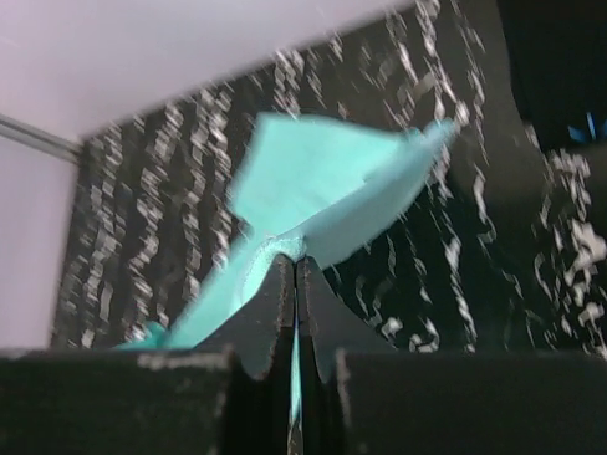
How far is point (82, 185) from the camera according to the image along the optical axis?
0.926 metres

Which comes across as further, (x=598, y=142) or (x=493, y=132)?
(x=493, y=132)

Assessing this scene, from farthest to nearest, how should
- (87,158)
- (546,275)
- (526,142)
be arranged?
(87,158) > (526,142) > (546,275)

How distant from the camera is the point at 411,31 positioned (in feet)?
2.024

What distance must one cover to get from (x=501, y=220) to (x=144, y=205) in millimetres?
564

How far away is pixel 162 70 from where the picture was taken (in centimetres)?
76.3

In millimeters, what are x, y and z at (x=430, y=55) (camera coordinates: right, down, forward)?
(157, -213, 592)

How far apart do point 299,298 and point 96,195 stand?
87.5cm

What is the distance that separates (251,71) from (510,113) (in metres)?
0.404

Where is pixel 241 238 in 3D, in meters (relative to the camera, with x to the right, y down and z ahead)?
(-0.086, 0.014, 0.678)

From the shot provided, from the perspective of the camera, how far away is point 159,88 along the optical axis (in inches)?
32.05

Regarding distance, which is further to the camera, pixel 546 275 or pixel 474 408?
pixel 546 275

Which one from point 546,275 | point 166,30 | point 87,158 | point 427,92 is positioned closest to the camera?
point 546,275

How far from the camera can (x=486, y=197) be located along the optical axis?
1.683 feet

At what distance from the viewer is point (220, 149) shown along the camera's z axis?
74.9 centimetres

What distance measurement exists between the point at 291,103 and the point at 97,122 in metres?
0.438

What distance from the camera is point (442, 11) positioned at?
599 mm

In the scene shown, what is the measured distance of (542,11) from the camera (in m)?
0.498

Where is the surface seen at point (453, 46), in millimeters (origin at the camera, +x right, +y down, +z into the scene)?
(181, -219, 578)

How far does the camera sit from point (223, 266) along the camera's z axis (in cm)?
68.4

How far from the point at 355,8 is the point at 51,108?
1.885 ft

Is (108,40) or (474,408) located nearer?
(474,408)

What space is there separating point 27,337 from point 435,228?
75.3cm
